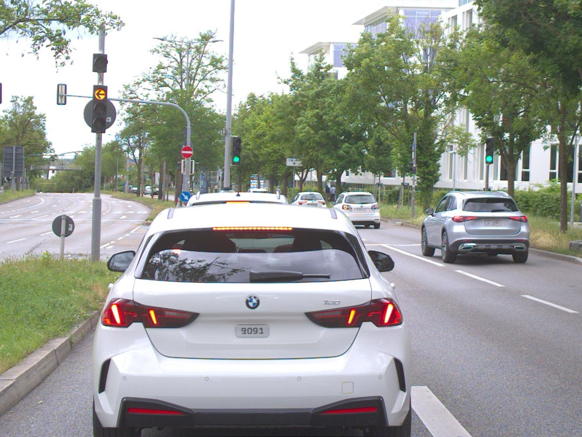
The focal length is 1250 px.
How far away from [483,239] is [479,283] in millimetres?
4594

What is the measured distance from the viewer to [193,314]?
6.44 meters

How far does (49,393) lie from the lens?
9685 mm

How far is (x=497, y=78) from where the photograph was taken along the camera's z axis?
38668 millimetres

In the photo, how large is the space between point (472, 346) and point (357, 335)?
669cm

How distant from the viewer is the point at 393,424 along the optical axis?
6477 mm

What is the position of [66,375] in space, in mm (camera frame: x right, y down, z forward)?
(-1919, 1335, 10656)

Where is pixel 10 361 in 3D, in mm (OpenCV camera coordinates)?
(-2254, 1144, 10006)

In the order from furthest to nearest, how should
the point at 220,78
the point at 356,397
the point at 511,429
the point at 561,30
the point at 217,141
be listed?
1. the point at 220,78
2. the point at 217,141
3. the point at 561,30
4. the point at 511,429
5. the point at 356,397

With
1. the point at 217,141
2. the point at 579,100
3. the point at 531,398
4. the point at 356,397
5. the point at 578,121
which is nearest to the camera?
the point at 356,397

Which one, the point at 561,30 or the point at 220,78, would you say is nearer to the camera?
the point at 561,30

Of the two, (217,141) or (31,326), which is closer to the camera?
(31,326)

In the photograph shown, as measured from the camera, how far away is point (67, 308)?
44.9ft

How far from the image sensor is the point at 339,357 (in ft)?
21.5

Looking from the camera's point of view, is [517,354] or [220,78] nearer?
[517,354]

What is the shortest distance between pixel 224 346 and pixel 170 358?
0.95ft

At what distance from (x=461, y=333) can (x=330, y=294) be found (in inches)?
313

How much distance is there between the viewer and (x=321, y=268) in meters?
6.59

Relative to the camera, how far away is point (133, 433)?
21.6 feet

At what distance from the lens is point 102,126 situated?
74.7 ft

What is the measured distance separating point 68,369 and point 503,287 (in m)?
11.6

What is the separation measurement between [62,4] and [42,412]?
313 inches

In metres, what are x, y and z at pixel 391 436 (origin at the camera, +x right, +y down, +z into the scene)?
(0.54, 1.16, 6.67)
